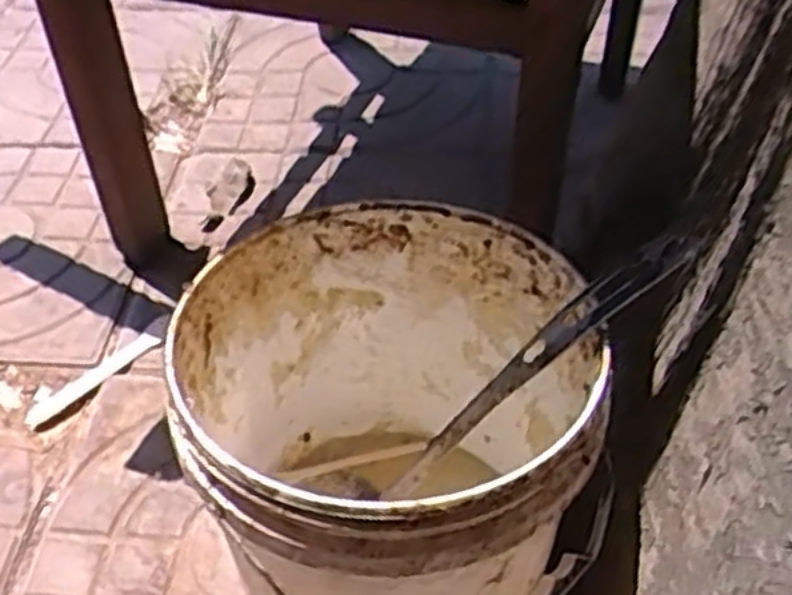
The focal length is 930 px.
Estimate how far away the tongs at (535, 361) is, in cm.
48.6
